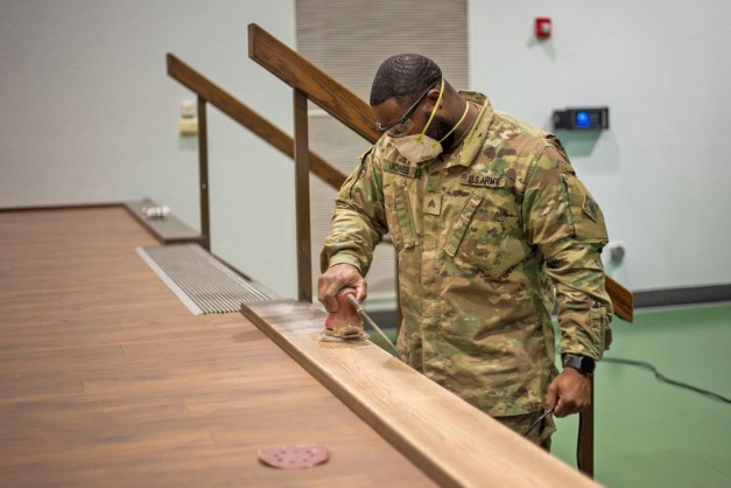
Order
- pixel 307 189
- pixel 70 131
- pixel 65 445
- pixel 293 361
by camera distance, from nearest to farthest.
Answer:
pixel 65 445
pixel 293 361
pixel 307 189
pixel 70 131

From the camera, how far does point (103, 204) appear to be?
250 inches

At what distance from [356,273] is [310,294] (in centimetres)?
66

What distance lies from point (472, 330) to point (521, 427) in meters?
0.28

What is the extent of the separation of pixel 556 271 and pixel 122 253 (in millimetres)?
2472

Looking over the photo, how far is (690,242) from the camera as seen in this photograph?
25.0ft

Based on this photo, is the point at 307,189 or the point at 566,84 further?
the point at 566,84

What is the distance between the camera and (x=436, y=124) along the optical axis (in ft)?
7.99

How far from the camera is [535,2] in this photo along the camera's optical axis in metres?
7.01

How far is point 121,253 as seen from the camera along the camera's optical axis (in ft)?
13.9

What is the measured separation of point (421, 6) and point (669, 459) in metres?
3.87

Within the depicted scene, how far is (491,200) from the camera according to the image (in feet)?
7.87

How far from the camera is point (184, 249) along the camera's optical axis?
4.38 metres

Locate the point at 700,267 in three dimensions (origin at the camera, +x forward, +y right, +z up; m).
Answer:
(7.64, 2.63, -0.19)

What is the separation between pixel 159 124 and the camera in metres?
6.44

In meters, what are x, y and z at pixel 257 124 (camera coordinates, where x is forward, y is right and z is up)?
(4.68, -0.52, 0.57)

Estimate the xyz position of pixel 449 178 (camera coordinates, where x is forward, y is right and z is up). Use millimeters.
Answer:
(2466, 213, 167)

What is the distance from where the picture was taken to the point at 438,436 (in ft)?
5.32

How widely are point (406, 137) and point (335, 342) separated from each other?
1.79 feet

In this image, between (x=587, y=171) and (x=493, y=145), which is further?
(x=587, y=171)

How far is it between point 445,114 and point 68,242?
108 inches

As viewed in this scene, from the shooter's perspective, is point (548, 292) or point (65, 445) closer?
point (65, 445)

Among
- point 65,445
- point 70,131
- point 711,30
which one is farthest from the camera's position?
point 711,30
